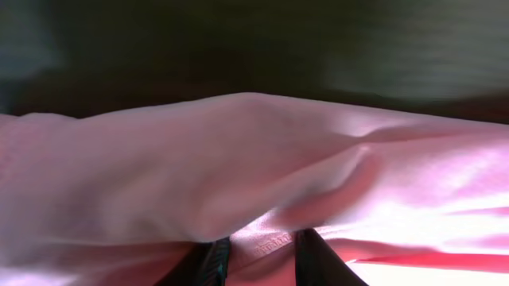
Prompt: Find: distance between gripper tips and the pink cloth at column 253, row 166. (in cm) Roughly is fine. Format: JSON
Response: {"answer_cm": 3}

